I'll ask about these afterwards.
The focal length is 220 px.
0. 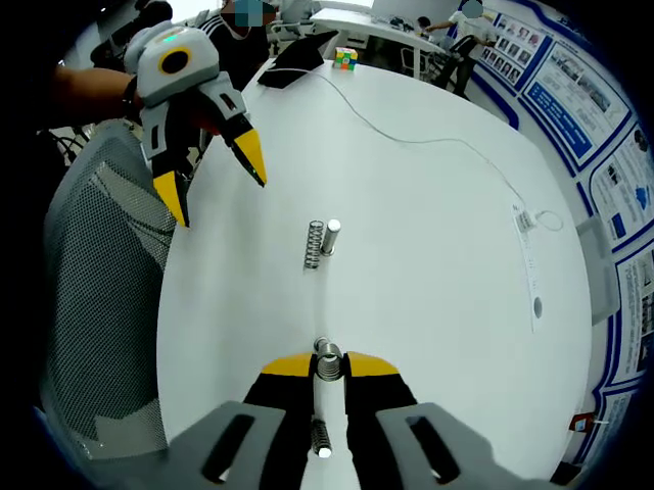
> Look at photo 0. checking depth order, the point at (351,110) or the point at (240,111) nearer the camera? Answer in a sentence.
Of the point at (351,110) and the point at (240,111), the one in front from the camera's view is the point at (240,111).
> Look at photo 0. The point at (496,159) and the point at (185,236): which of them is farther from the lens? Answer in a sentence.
Comparing the point at (496,159) with the point at (185,236), the object at greater depth is the point at (496,159).
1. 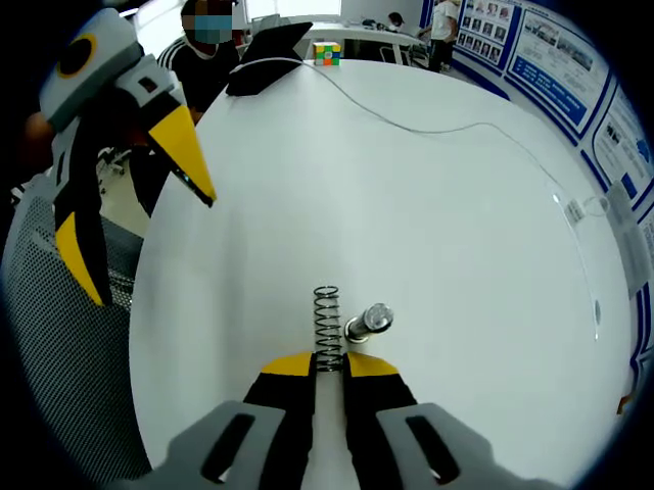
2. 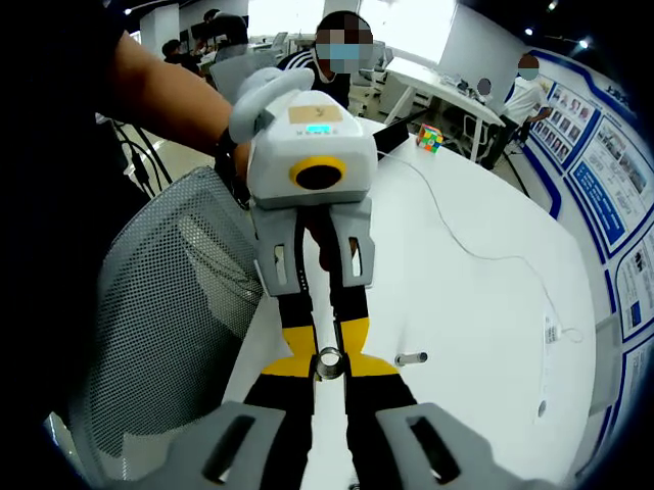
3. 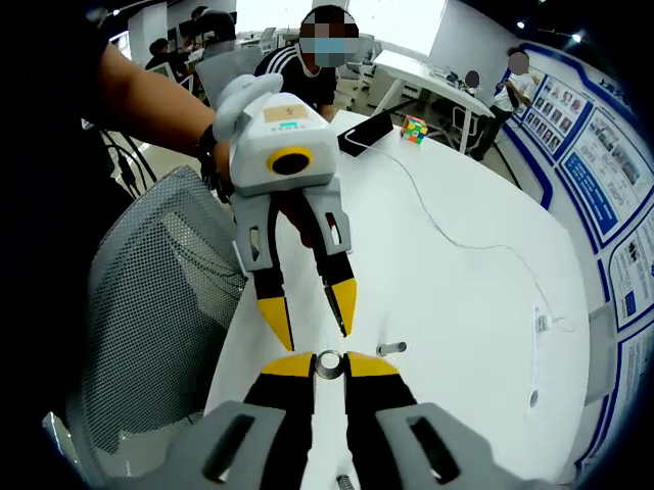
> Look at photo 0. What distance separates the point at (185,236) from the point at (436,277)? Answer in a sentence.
Measured in 3D, the distance from the point at (185,236) to the point at (436,277) is 31.2 cm.
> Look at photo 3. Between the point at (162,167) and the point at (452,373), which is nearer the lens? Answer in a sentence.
Of the point at (452,373) and the point at (162,167), the shallower in depth is the point at (452,373).
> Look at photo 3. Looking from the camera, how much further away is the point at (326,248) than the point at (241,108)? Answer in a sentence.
The difference in camera distance, the point at (326,248) minus the point at (241,108), is 6.6 cm.
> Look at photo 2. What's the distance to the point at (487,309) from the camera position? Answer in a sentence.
Relative to the camera, the point at (487,309) sits at a depth of 28.8 cm.
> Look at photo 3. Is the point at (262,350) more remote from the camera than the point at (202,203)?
Yes
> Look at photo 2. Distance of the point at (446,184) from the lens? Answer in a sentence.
The camera sees the point at (446,184) at a depth of 43.8 cm.
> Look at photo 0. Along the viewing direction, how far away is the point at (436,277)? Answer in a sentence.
The camera is separated from the point at (436,277) by 24.3 cm.
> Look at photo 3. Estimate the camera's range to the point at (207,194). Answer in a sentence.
The camera sees the point at (207,194) at a depth of 20.2 cm.
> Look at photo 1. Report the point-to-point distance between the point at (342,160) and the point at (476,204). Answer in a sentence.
The segment joining the point at (342,160) and the point at (476,204) has a length of 14.1 cm.
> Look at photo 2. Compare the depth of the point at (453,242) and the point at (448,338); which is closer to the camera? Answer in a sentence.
Between the point at (453,242) and the point at (448,338), the lens is nearest to the point at (448,338).
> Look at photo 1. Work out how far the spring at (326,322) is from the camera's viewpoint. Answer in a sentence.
From where the picture was taken, the spring at (326,322) is about 12.9 cm away.
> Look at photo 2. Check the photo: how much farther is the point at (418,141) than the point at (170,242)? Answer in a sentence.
The point at (418,141) sits deeper in the scene than the point at (170,242), by 34.8 cm.
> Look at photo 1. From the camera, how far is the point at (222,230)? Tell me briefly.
The point at (222,230) sits 15.8 cm from the camera.
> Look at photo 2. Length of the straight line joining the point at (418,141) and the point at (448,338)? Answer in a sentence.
The actual distance between the point at (418,141) and the point at (448,338) is close to 50.9 cm.
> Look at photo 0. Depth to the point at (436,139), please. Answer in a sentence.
The point at (436,139) has a depth from the camera of 35.0 cm.
